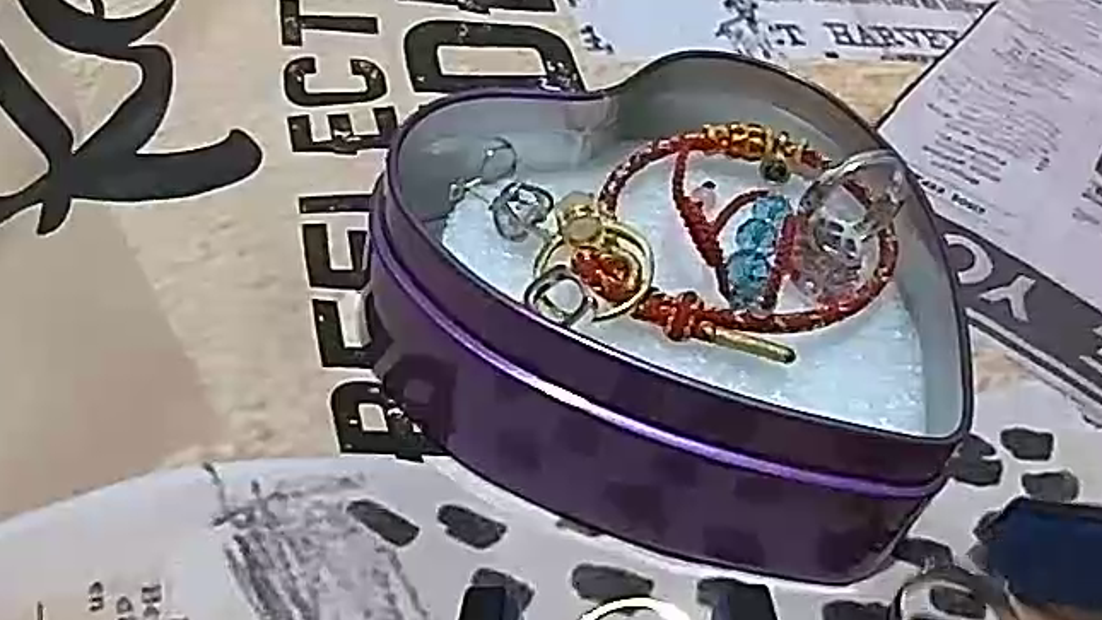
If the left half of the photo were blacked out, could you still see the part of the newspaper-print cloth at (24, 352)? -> no
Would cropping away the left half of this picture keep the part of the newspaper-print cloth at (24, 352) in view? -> no
